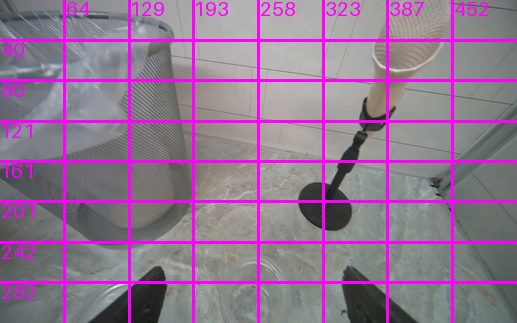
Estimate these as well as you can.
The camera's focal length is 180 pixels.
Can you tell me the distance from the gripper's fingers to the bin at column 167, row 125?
Approximately 0.238m

